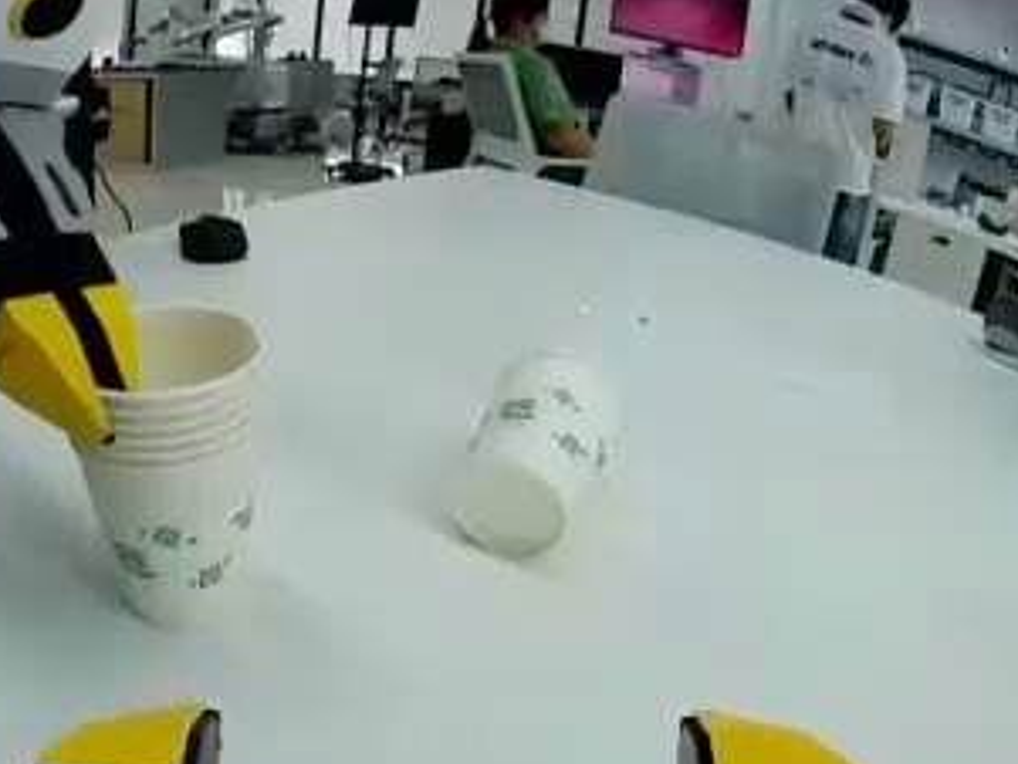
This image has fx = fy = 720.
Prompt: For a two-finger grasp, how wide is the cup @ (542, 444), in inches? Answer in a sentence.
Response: The breadth of the cup @ (542, 444) is about 2.1 in.

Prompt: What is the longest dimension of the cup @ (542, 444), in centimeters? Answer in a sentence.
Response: In real life, the cup @ (542, 444) is about 10.1 cm long.

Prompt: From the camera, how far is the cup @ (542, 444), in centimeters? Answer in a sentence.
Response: The cup @ (542, 444) has a depth from the camera of 30.8 cm.

